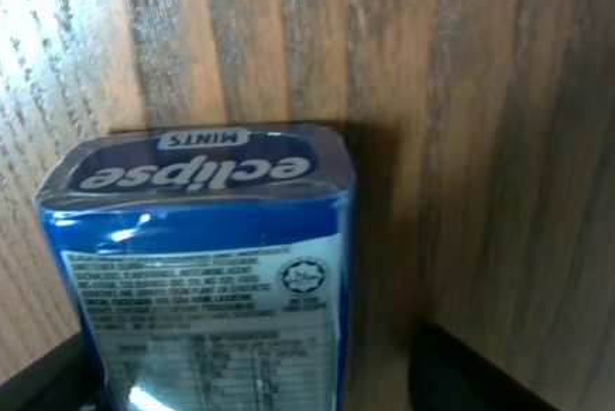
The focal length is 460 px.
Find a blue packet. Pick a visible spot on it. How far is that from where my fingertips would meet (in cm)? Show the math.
Where the fingertips would meet: at (256, 345), depth ≈ 9.5 cm
Blue packet: at (196, 216), depth ≈ 5.3 cm
Forward = object depth - fingertip depth = 5.3 - 9.5 = -4.2 cm
Right of the fingertips ≈ -0.7 cm
Down from the fingertips ≈ -3.0 cm
Distance = √(forward² + right² + down²) = √((-4.2)² + (-0.7)² + (-3.0)²) = 5.2 cm
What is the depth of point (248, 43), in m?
0.065
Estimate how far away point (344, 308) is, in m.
0.061
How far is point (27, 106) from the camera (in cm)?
7.0
